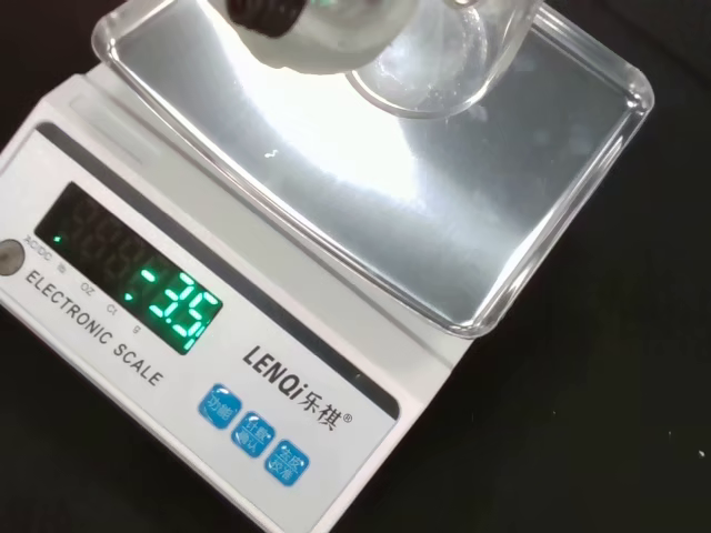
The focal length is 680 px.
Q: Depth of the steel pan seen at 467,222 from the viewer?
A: 25.8 centimetres
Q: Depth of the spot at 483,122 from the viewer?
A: 28.0 centimetres
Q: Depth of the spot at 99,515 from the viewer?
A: 26.9 centimetres
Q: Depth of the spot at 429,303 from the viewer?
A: 23.7 centimetres
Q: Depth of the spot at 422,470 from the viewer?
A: 29.8 centimetres
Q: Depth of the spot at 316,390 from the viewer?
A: 24.6 centimetres
